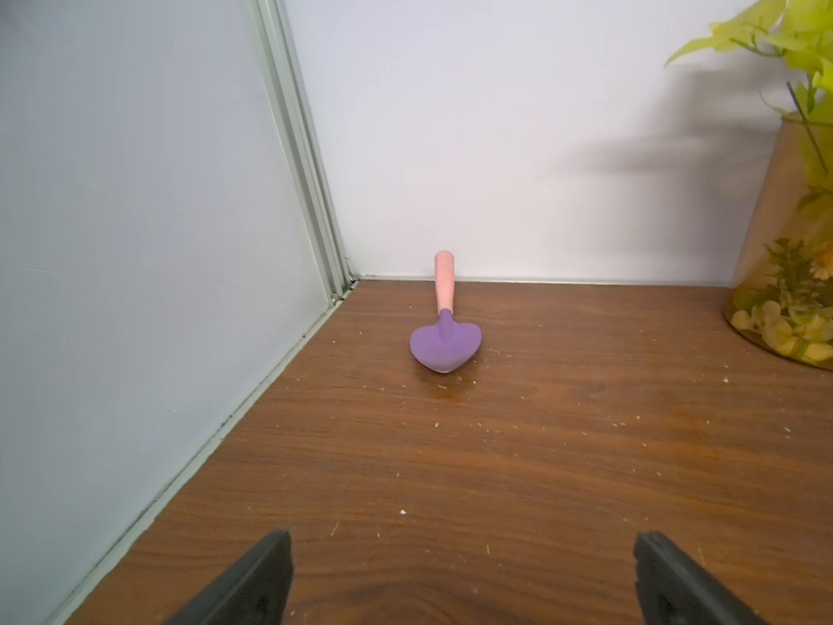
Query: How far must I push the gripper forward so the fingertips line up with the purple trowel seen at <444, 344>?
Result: Looks like 25.3 cm.
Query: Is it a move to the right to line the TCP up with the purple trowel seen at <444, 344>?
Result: No.
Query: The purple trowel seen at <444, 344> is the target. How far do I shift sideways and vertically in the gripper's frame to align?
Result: You'd move 1.2 cm to the left and 7.8 cm down.
